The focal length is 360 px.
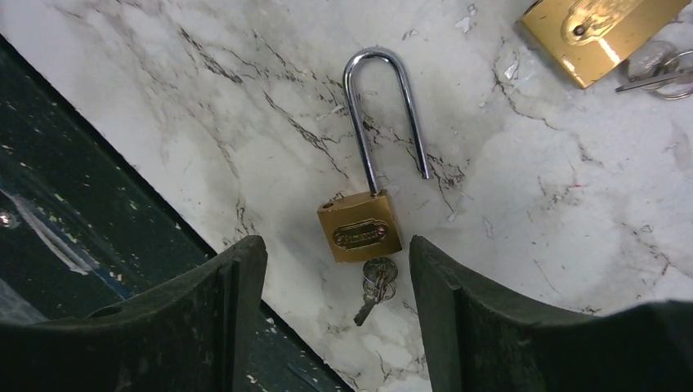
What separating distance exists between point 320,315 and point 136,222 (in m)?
0.105

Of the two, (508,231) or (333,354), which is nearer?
(508,231)

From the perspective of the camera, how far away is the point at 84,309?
208 millimetres

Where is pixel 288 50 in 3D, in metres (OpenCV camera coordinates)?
(-0.023, -0.056, 0.134)

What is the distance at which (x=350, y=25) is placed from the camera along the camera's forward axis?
0.417 feet

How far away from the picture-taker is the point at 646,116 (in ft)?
0.399

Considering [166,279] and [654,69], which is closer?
[654,69]

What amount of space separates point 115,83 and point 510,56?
0.159 metres

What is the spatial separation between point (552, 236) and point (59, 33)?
8.73 inches

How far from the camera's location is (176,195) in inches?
6.63

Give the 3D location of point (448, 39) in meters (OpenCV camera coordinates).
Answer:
(0.035, -0.055, 0.123)

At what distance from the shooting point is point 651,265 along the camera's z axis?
5.57 inches

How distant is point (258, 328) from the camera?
19.4 cm

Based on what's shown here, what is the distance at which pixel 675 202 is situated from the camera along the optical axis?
0.429 ft

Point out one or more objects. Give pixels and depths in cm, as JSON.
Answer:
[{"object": "small brass padlock", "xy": [359, 234], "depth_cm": 14.4}, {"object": "key", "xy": [374, 285], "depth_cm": 16.7}]

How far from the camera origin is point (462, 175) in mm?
141

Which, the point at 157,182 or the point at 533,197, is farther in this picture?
the point at 157,182

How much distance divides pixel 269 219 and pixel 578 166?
129 millimetres
